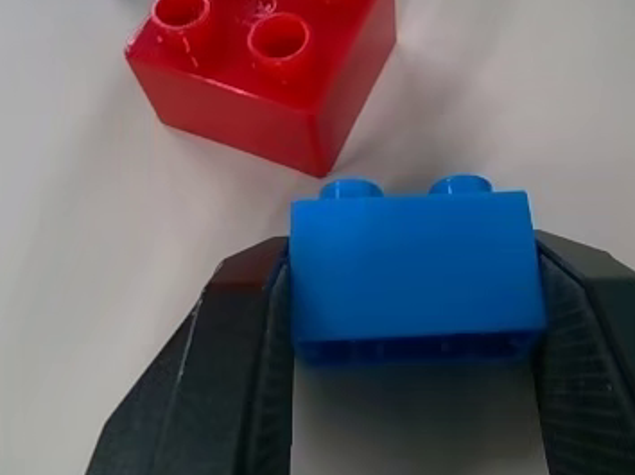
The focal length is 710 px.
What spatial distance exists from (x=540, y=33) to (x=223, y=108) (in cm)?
5.7

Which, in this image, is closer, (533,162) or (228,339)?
(228,339)

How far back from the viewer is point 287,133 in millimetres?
107

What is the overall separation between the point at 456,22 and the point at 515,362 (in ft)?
0.205

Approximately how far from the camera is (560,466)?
0.081 meters

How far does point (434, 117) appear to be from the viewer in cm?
11.8

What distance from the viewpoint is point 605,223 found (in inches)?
4.10

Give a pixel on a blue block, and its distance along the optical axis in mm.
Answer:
(417, 266), 86 mm

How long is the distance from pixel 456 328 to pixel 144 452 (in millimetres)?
37

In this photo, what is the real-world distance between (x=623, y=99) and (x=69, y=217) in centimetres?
9.4

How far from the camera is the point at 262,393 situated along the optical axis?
6.8cm

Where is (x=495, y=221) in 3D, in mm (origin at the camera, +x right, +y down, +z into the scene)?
(22, -2, 87)

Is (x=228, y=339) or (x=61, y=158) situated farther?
(x=61, y=158)

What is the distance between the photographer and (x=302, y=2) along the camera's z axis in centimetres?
10.8

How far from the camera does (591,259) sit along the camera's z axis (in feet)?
0.266

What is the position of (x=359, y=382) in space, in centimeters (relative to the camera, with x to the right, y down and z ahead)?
(0.6, 2.0, 10.1)

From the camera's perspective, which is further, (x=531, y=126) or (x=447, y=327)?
(x=531, y=126)

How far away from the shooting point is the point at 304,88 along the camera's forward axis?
0.101 meters
